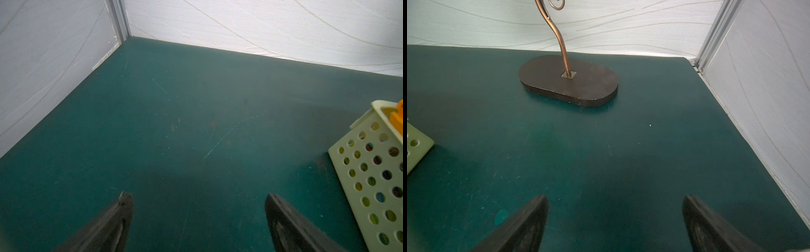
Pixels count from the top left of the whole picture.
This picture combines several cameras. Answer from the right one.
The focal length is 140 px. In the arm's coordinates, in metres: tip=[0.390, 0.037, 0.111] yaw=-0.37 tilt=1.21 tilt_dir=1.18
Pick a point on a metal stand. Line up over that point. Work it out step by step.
Metal stand: pixel (568, 78)
Spot straight below the gripper: (608, 228)
Offset right in the picture ≈ -0.096 m
Offset up in the picture ≈ 0.243 m
Picture right, in the arm's axes = (cos(yaw), sin(yaw)) = (cos(-0.37), sin(-0.37)) = (0.932, -0.362)
Picture up, in the arm's axes = (-sin(yaw), cos(yaw)) = (0.362, 0.932)
Move = offset right × picture right + offset up × picture up = -0.096 × (0.932, -0.362) + 0.243 × (0.362, 0.932) = (-0.002, 0.261) m
New position = tip + move = (0.390, 0.037) + (-0.002, 0.261) = (0.388, 0.298) m
Distance to move = √((-0.002)² + 0.261²) = 0.261 m
Lined up before the move (within 0.02 m)? 0.261 ≥ 0.02, so no
